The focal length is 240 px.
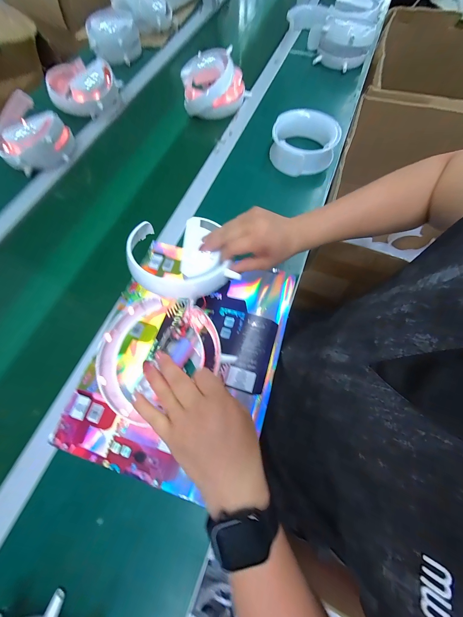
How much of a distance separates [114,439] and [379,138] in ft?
3.177

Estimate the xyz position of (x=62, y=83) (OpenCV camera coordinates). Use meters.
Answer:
(-0.456, -0.608, 0.647)

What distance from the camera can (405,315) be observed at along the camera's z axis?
209mm

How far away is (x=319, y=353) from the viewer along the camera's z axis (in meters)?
0.274

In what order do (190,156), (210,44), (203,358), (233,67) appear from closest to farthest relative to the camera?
(203,358) → (233,67) → (190,156) → (210,44)

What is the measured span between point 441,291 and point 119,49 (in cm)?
105.0

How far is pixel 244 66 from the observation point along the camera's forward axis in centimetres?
177.0

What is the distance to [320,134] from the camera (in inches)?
22.19

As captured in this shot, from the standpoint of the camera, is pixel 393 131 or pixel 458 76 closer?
pixel 393 131

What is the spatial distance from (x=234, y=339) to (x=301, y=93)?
31.83 inches

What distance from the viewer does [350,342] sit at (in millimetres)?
244

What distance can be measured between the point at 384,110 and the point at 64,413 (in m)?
0.948

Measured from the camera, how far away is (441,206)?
33.3 cm

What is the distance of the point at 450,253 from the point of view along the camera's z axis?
0.820 feet

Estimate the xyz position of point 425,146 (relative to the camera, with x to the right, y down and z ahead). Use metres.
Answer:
(0.542, -0.453, 0.669)

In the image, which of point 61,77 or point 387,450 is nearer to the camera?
point 387,450

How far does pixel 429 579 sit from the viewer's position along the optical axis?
0.133m

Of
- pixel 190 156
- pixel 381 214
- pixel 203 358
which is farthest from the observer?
pixel 190 156

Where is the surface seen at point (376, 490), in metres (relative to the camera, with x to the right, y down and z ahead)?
(0.101, 0.127, 0.166)

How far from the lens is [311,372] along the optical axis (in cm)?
26.8

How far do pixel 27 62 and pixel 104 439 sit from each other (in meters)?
1.776

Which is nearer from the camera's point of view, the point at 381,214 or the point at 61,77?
the point at 381,214

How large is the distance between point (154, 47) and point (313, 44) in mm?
513
